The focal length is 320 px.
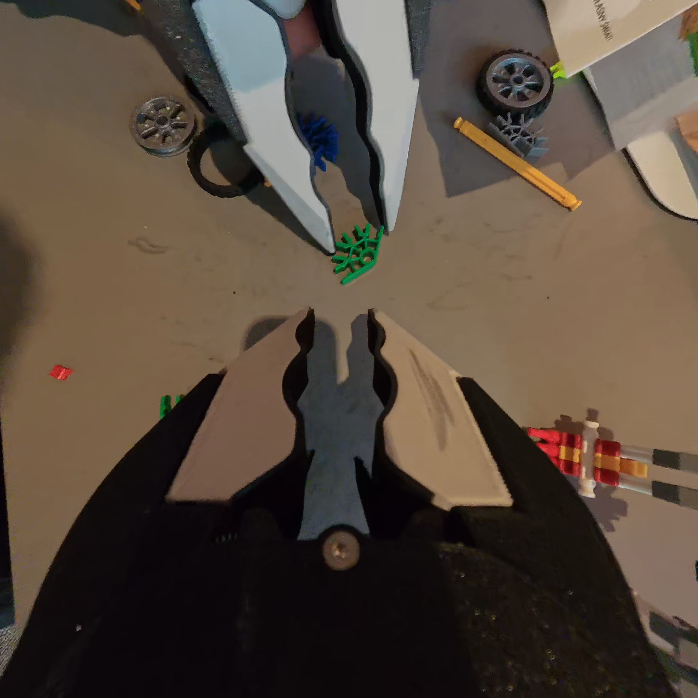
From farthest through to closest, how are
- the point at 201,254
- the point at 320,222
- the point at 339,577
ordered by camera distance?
the point at 201,254 → the point at 320,222 → the point at 339,577

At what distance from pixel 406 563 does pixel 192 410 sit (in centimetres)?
6.1

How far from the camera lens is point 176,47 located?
4.20 inches

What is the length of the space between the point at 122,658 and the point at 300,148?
0.509 ft

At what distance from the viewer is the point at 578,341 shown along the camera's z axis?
174mm

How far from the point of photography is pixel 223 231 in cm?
18.2

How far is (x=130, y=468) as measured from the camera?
0.07 metres

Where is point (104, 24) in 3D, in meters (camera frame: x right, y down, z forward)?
(-0.160, -0.211, 0.204)

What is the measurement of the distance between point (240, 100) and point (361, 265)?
9.0 centimetres

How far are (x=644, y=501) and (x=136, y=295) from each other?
28.3cm

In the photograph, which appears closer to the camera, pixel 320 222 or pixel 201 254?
pixel 320 222

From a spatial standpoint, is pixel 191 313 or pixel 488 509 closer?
pixel 488 509

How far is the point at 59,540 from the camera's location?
0.15 m

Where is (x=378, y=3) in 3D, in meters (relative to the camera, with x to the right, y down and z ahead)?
(0.011, -0.122, 0.112)

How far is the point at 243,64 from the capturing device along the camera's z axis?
11.3 cm

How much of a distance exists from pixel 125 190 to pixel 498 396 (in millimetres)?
241

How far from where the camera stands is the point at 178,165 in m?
0.19

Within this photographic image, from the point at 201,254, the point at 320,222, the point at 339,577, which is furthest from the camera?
the point at 201,254

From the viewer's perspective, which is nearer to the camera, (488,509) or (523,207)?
(488,509)

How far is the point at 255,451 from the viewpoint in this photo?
0.07 m

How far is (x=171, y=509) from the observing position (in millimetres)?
60

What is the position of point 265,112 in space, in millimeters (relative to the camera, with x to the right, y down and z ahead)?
(-32, -92, 123)

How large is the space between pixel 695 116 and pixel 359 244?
0.21 m
